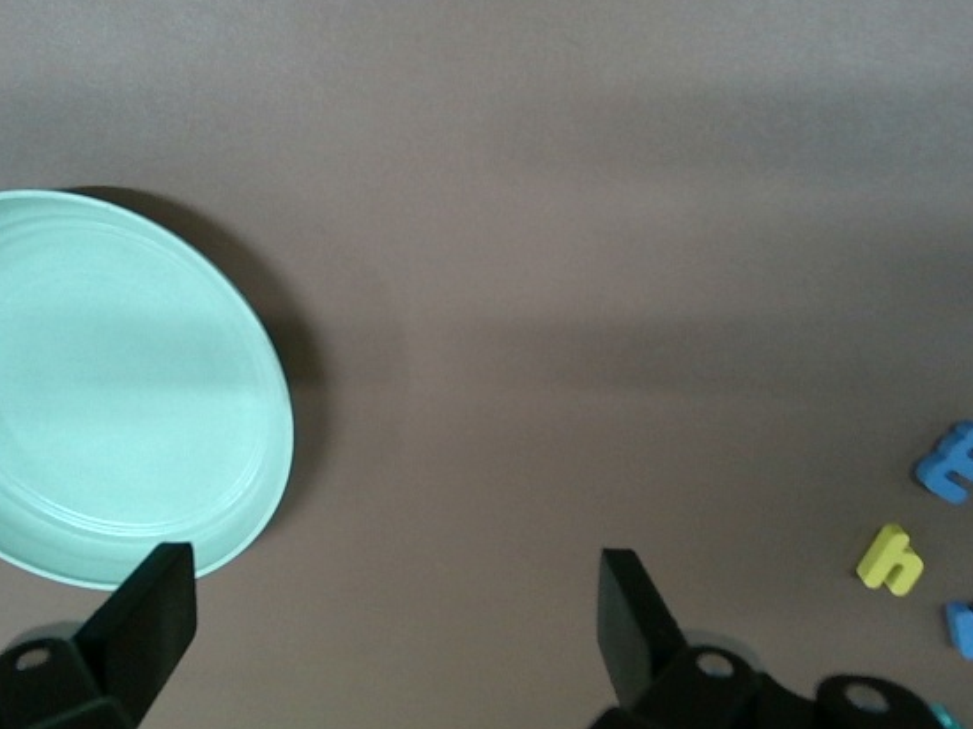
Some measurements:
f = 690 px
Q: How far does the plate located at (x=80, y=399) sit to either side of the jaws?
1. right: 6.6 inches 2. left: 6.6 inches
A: 2.
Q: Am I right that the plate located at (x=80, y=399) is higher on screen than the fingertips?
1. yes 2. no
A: 1.
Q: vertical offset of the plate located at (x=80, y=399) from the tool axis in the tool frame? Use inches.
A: Up: 0.4 inches
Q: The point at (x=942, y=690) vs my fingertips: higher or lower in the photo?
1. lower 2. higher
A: 1.
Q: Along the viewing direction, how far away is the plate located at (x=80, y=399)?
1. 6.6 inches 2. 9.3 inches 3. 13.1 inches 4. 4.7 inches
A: 3.
